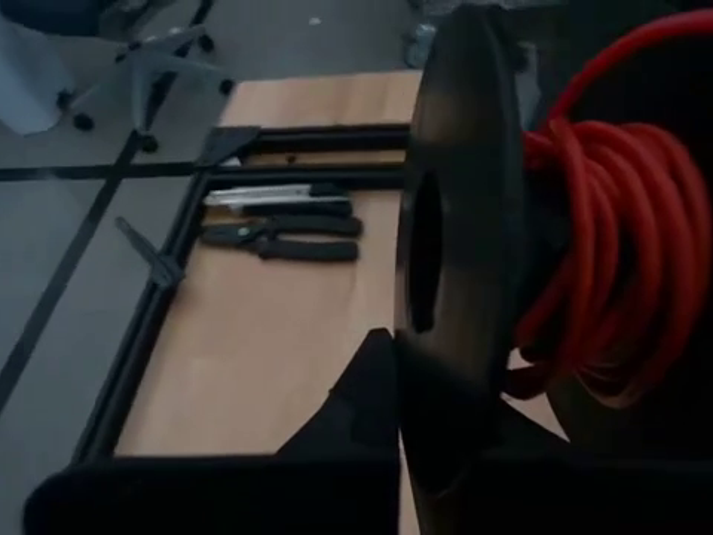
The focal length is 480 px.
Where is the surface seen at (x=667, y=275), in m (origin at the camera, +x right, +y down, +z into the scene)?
(0.050, 0.001, 0.076)

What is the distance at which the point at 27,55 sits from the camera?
1.847 metres

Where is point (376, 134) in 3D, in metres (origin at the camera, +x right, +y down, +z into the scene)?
(0.020, -0.135, 0.488)

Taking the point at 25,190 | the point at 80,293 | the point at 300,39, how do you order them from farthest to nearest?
1. the point at 300,39
2. the point at 25,190
3. the point at 80,293

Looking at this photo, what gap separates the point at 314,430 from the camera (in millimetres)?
63

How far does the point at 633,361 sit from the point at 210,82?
7.057ft

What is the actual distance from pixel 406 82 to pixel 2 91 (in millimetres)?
1973

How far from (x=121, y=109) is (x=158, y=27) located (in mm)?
483

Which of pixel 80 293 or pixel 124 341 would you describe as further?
pixel 80 293

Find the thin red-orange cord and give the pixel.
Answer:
(612, 253)

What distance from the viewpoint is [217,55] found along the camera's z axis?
2.073 meters

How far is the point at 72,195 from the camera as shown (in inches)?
69.37

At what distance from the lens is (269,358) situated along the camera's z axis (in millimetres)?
395

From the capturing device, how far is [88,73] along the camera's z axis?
212.1 centimetres

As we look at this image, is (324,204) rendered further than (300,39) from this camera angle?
No

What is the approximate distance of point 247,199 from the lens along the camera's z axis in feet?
1.565

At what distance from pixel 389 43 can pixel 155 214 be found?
43.64 inches

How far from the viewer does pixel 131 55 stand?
184.6cm
